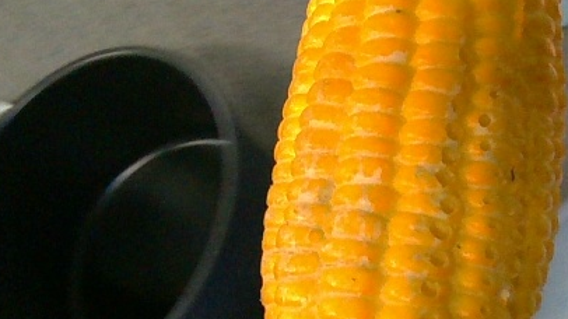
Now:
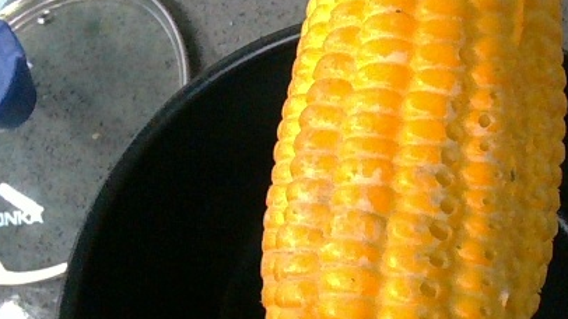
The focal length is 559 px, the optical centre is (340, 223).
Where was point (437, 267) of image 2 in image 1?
moved
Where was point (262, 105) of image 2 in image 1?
[48, 132]
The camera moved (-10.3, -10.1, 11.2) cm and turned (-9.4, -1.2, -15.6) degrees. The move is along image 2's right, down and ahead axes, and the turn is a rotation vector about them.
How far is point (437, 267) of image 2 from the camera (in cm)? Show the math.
Match in image 1: it moved, so can't triangulate
Depth ~ 7.2 cm
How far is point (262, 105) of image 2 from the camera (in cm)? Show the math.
Match in image 1: (48, 132)
Lens distortion: small
Corrected for the turn = (48, 132) rotated by (9.4, 1.2, 15.6) degrees = (97, -42)
Disparity in x = 97 - 262 = -165 px
Pixels from centre = 97 - 340 = -243 px
Depth = (focal length * move right - pixels from centre * move ahead) / disparity = (559 * (-10.3) - (-243) * 11.2) / (-165) = (-5757.7 - (-2721.6)) / (-165) = -3036.1 / (-165) = 18.4 cm
